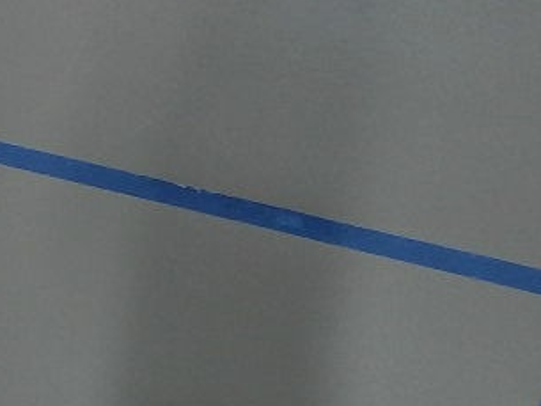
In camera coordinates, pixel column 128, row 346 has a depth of 36.1 centimetres.
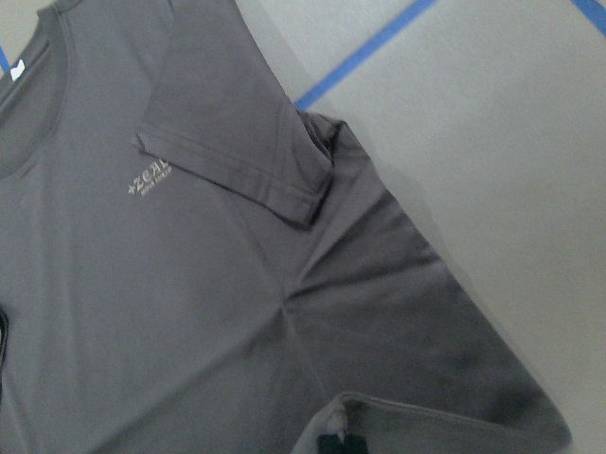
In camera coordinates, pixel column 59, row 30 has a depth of 41.2 centimetres.
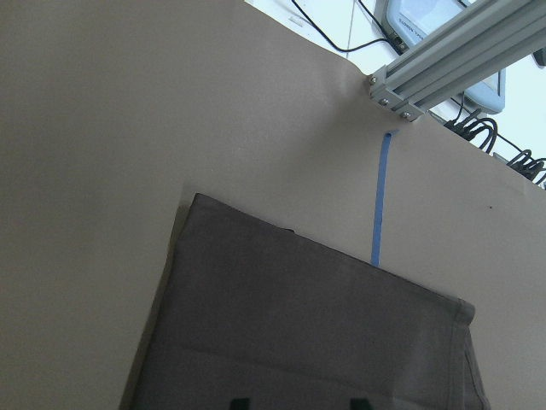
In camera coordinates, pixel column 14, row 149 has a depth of 25.1 centimetres.
